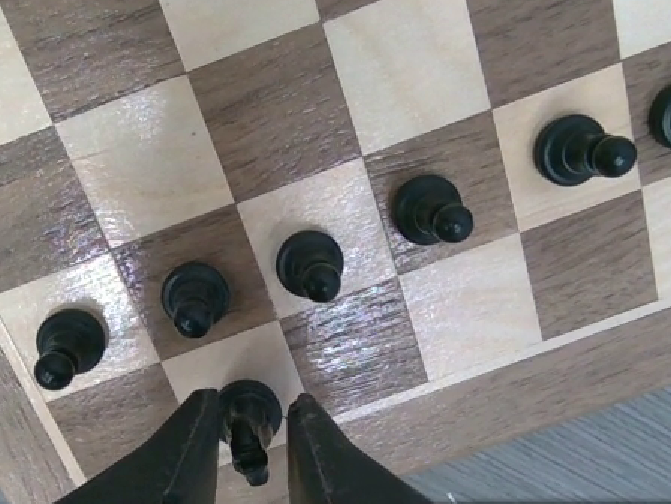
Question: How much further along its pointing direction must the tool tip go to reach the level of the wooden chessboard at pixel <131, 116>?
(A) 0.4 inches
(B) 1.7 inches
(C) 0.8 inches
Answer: B

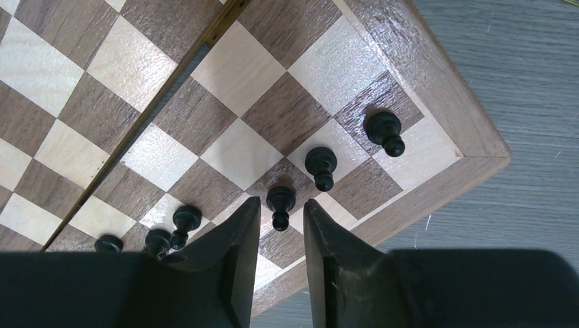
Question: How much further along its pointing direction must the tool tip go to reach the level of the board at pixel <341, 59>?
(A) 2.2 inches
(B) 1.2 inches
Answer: B

